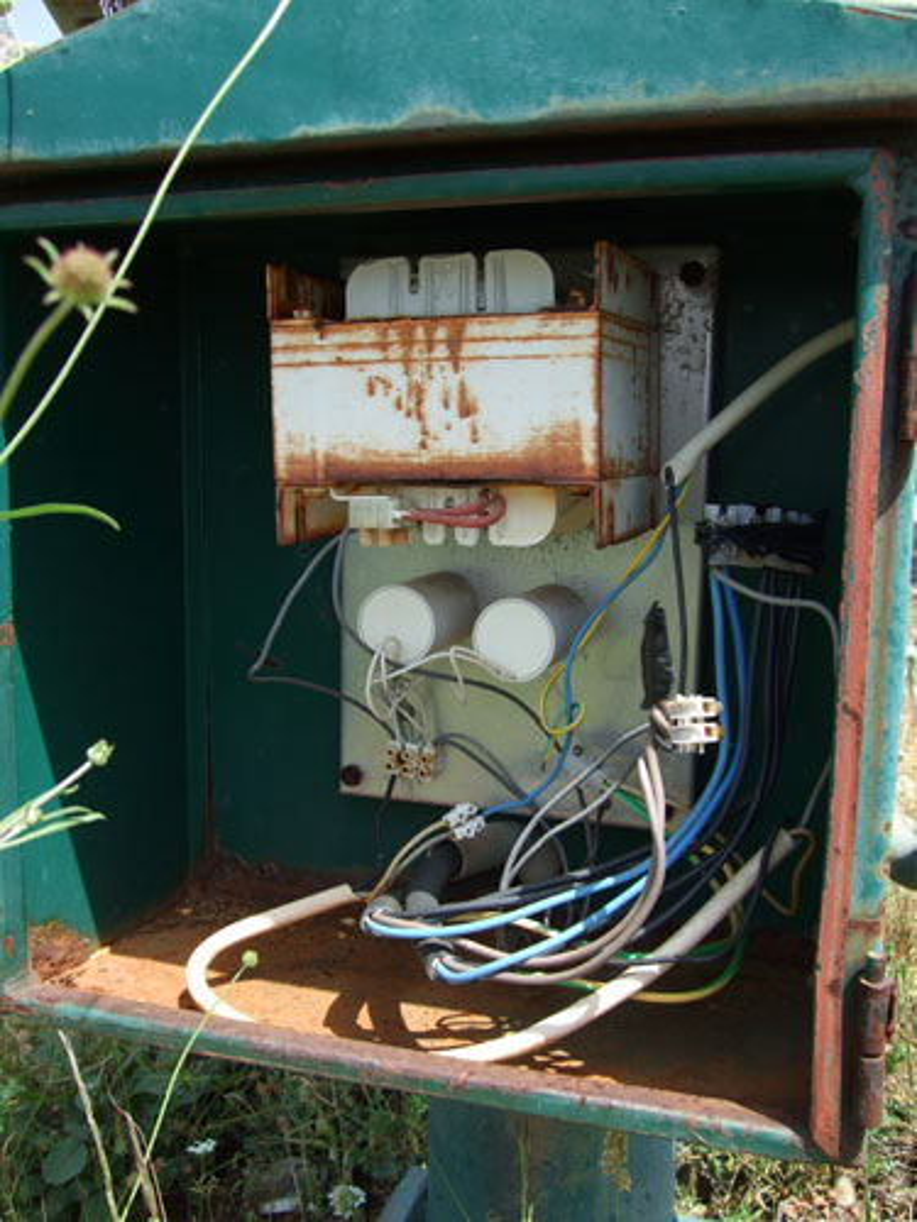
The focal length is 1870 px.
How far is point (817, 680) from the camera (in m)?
1.032
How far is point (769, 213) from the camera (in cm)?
101.3
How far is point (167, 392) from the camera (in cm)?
114.7
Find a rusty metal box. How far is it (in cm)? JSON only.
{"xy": [475, 394], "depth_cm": 92.4}
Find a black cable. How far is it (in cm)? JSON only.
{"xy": [761, 783], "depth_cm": 96.5}
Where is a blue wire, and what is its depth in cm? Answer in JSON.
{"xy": [673, 844], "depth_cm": 95.2}
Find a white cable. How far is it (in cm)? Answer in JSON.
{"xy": [632, 973], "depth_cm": 92.8}
